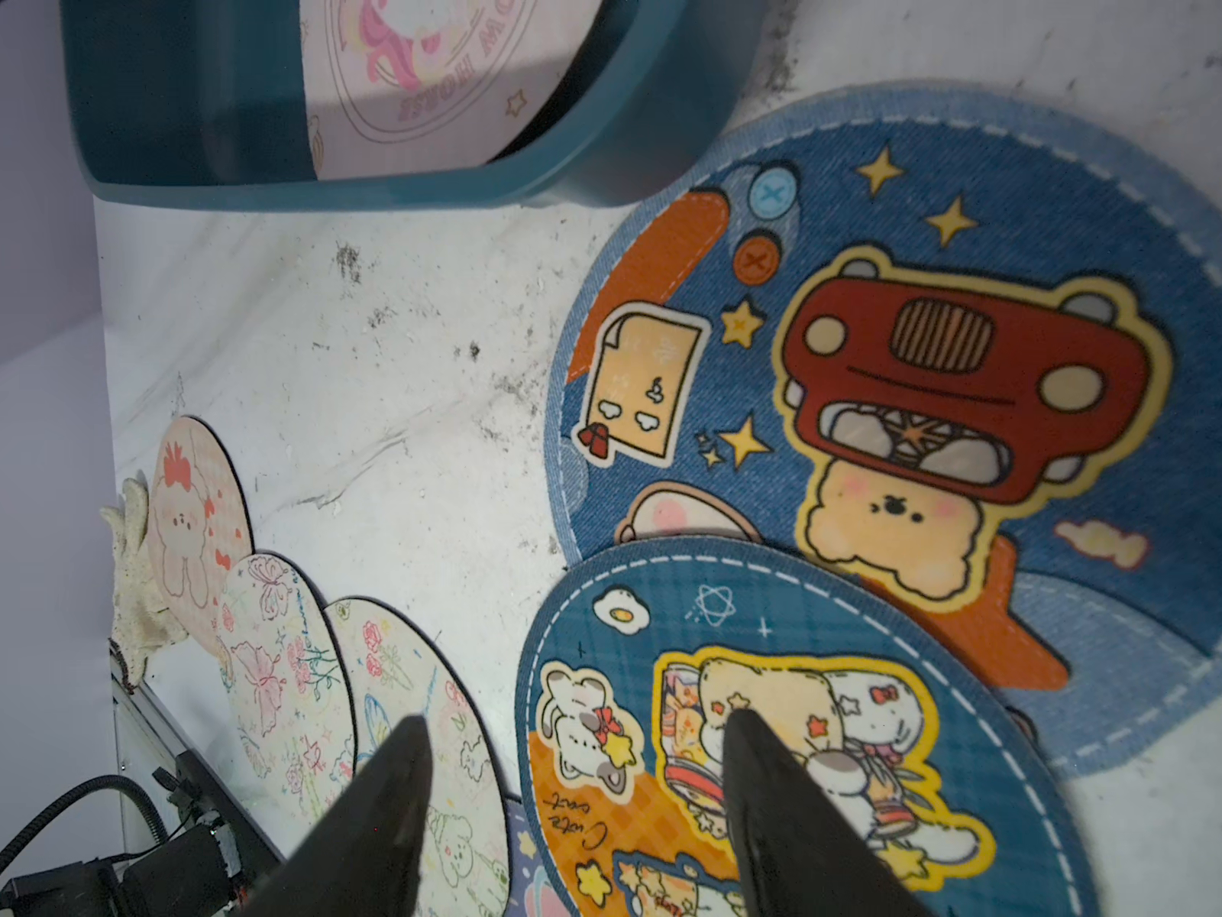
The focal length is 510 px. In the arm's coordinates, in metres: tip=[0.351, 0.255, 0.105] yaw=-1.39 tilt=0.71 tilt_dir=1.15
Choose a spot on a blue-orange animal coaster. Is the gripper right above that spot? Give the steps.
Blue-orange animal coaster: at (796, 707)
Where the gripper would land: (732, 601)
Gap right in the picture: about 0.019 m
Gap up in the picture: about -0.028 m
Picture right, in the arm's axes = (cos(yaw), sin(yaw)) = (cos(-1.39), sin(-1.39)) = (0.180, -0.984)
Picture up, in the arm's axes = (-sin(yaw), cos(yaw)) = (0.984, 0.180)
Move = gap right * picture right + gap up * picture up = 0.019 * (0.180, -0.984) + (-0.028) * (0.984, 0.180) = (-0.024, -0.024) m
Goal = tip + move = (0.351, 0.255) + (-0.024, -0.024) = (0.327, 0.231) m
Distance to move = sqrt((-0.024)^2 + (-0.024)^2) = 0.034 m
Lined up (within 0.02 m)? 0.034 >= 0.02, so no
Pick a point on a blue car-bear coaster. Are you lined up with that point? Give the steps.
Blue car-bear coaster: at (959, 380)
Where the gripper would land: (732, 601)
Gap right in the picture: about 0.055 m
Gap up in the picture: about 0.065 m
Picture right, in the arm's axes = (cos(yaw), sin(yaw)) = (cos(-1.39), sin(-1.39)) = (0.180, -0.984)
Picture up, in the arm's axes = (-sin(yaw), cos(yaw)) = (0.984, 0.180)
Move = gap right * picture right + gap up * picture up = 0.055 * (0.180, -0.984) + 0.065 * (0.984, 0.180) = (0.074, -0.042) m
Goal = tip + move = (0.351, 0.255) + (0.074, -0.042) = (0.425, 0.213) m
Distance to move = sqrt(0.074^2 + (-0.042)^2) = 0.085 m
Lined up (within 0.02 m)? 0.085 >= 0.02, so no
